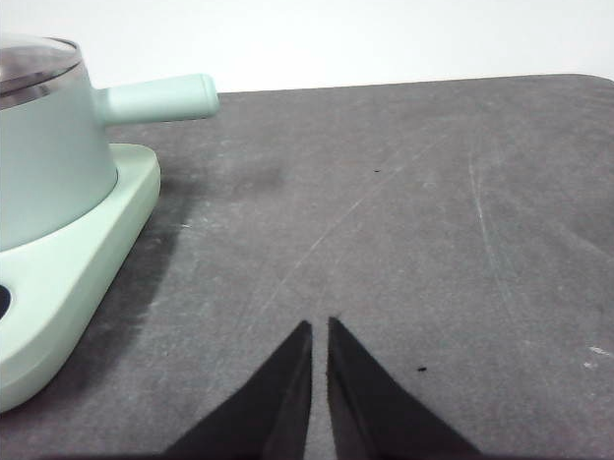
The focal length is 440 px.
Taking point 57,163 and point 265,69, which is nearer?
point 57,163

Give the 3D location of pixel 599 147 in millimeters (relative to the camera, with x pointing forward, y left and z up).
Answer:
(465, -311, 87)

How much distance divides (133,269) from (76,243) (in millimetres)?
68

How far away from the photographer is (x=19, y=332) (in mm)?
214

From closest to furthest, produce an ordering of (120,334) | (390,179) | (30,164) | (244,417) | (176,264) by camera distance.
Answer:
(244,417)
(30,164)
(120,334)
(176,264)
(390,179)

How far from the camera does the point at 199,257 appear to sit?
34.5cm

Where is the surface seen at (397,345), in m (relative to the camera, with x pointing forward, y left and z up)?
(0.264, -0.054, -0.069)

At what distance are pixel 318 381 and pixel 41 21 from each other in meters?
0.67

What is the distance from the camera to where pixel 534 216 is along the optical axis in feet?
1.20

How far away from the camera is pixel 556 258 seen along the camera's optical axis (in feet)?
1.05

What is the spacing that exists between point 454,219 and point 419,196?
0.151ft

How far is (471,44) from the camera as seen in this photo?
65.4 centimetres

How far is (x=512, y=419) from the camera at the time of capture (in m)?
0.22

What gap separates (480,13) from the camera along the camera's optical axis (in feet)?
2.07

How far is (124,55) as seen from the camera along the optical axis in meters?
0.67

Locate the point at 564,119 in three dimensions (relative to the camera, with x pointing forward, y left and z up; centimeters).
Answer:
(53.2, -31.1, 13.4)

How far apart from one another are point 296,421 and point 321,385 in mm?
159

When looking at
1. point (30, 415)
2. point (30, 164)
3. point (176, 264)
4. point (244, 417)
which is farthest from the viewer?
point (176, 264)

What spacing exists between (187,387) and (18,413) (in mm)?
88

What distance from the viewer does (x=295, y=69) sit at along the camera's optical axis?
2.216 feet

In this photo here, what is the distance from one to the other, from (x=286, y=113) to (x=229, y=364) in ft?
1.36

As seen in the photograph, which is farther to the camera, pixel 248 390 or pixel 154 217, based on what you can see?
pixel 154 217

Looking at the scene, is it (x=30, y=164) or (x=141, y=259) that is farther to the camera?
(x=141, y=259)
